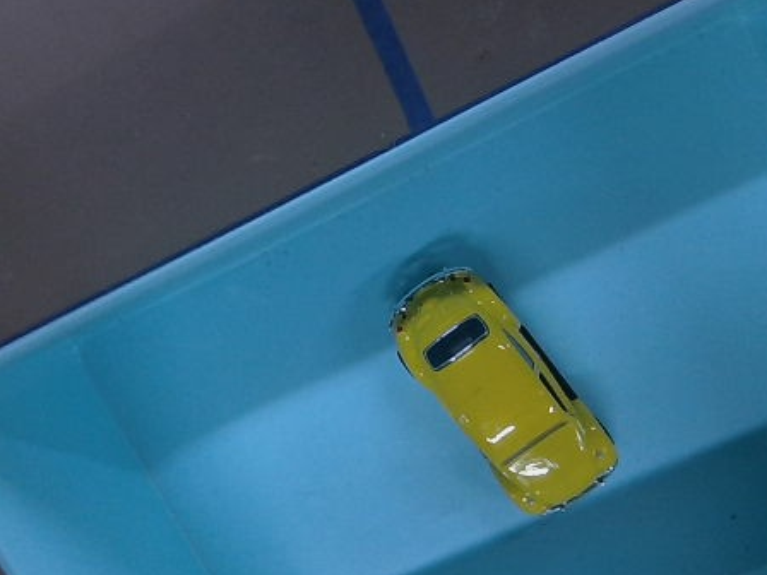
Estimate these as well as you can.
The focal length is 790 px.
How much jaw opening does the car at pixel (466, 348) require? 4.5 cm
